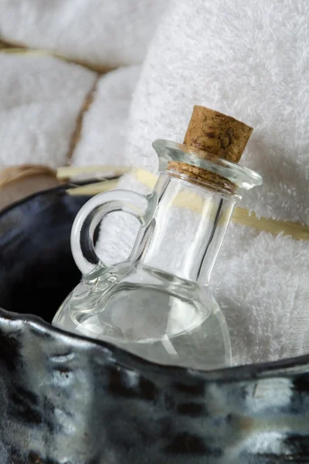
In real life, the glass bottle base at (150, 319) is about 2.6 inches long.
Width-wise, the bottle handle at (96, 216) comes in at 1.2 inches.
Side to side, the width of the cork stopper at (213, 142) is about 1.0 inches.
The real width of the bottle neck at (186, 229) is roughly 1.3 inches.
